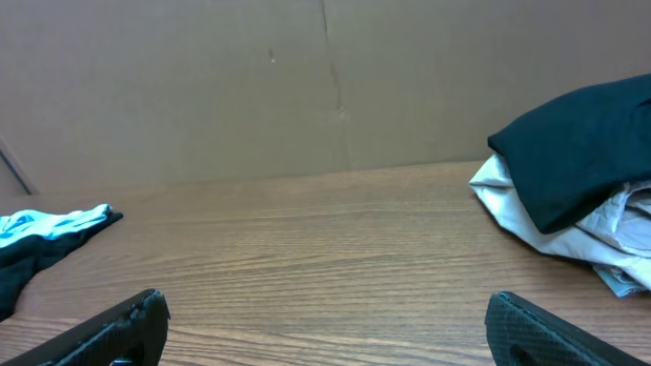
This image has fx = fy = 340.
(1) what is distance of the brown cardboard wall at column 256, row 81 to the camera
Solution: 600 millimetres
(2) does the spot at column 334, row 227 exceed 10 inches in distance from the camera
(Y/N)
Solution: Y
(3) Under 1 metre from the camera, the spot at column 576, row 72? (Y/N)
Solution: Y
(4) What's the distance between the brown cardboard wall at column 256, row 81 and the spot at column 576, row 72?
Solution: 506 millimetres
